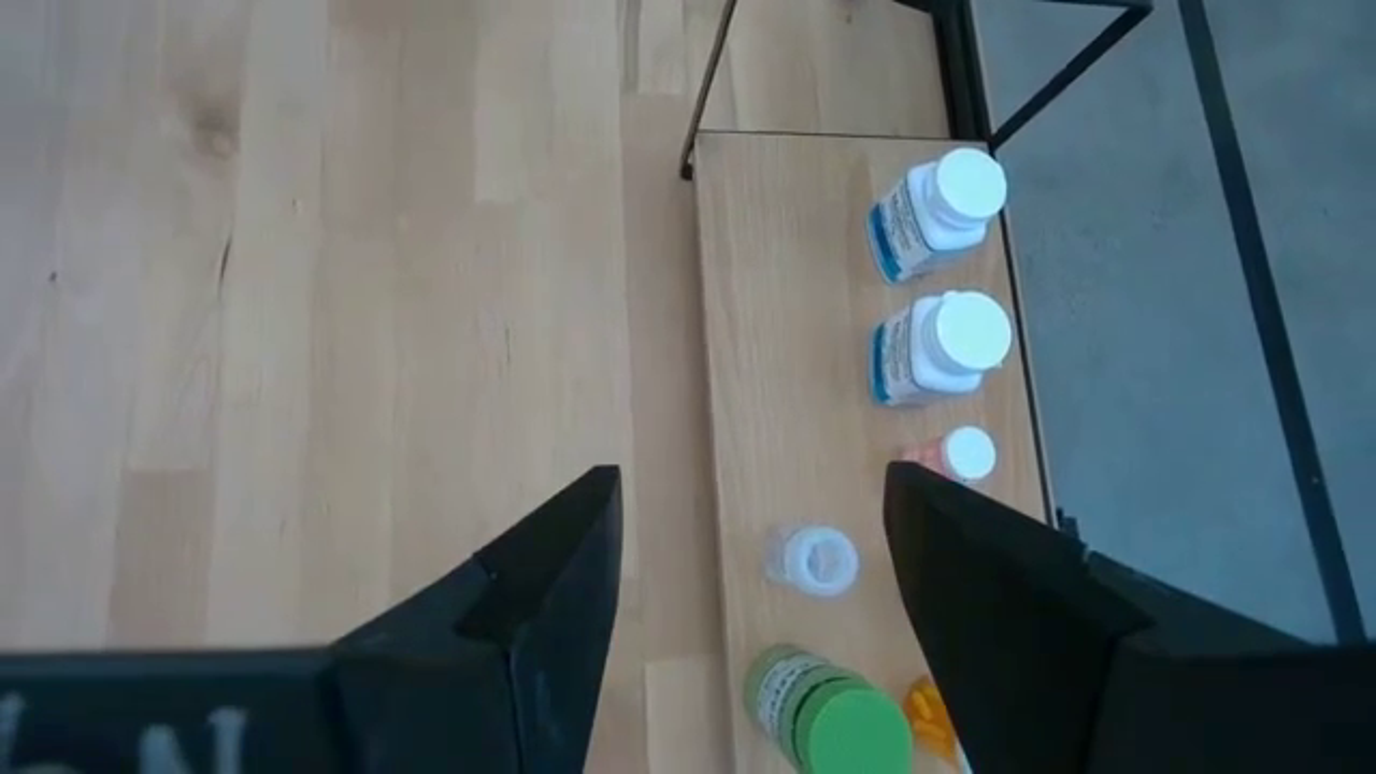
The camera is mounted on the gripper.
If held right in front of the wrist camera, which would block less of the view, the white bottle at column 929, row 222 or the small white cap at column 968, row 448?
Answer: The small white cap.
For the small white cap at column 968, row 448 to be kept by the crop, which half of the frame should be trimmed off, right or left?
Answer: Left.
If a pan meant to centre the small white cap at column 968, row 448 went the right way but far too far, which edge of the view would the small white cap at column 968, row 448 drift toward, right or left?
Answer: Left.
